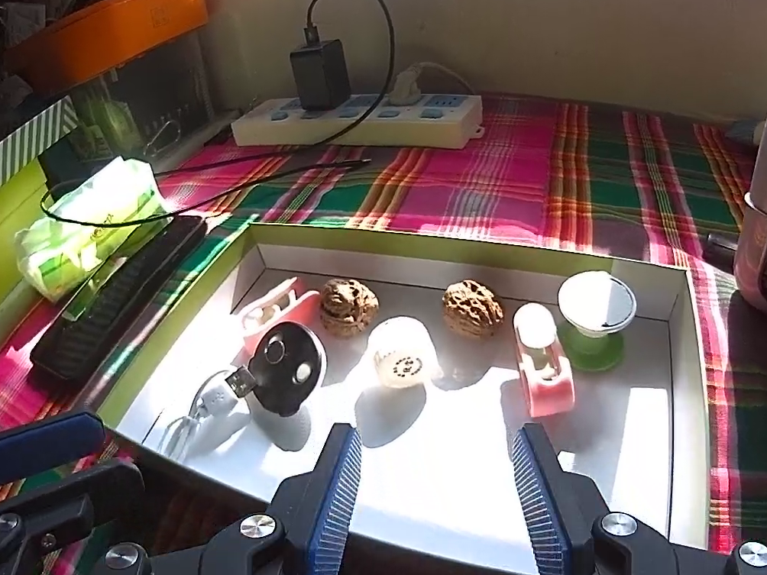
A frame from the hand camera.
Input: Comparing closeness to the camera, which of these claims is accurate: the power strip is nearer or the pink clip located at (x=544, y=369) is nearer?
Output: the pink clip is nearer
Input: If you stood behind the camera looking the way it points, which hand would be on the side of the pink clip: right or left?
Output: right
